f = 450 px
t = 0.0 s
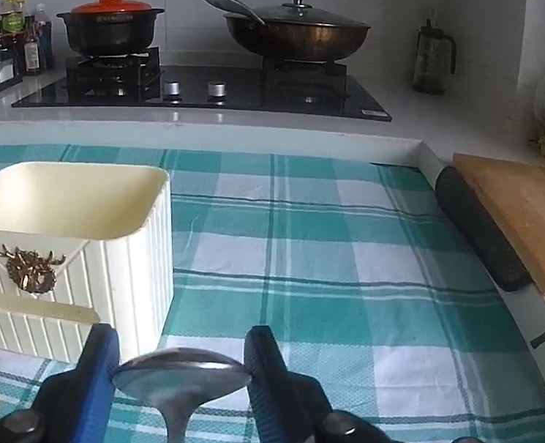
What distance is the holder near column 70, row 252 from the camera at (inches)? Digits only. 10.8
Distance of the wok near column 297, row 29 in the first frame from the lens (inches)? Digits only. 32.0
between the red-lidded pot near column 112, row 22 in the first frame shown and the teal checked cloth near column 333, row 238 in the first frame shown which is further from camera red-lidded pot
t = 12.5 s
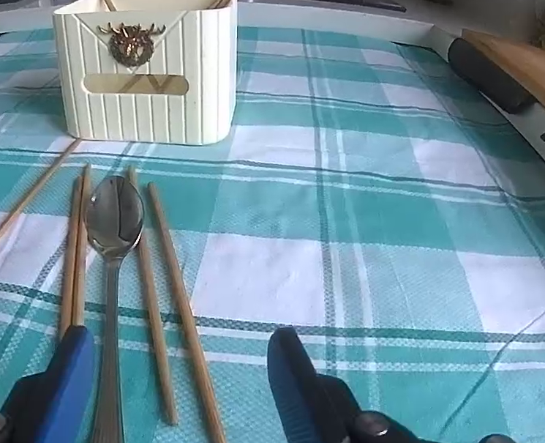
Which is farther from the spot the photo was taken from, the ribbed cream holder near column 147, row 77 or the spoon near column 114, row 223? ribbed cream holder
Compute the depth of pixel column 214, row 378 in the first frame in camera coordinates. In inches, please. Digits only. 4.3
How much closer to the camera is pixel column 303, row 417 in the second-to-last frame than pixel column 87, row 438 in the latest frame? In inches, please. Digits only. 3.5
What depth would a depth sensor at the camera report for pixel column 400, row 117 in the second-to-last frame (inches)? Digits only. 33.4
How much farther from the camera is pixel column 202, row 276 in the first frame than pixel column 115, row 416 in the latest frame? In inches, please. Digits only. 10.7
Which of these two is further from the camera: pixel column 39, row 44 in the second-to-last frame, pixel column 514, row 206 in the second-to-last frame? pixel column 39, row 44 in the second-to-last frame
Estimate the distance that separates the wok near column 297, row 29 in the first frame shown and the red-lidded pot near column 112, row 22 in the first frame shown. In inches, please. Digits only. 15.5
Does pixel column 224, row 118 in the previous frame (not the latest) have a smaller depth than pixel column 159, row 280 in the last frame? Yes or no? No
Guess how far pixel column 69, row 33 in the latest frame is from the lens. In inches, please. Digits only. 13.2
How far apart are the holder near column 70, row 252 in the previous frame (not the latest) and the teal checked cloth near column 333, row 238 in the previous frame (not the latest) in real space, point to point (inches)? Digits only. 13.2
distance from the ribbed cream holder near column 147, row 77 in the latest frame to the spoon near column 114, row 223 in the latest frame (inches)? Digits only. 6.0
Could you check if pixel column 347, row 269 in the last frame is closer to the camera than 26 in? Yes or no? Yes
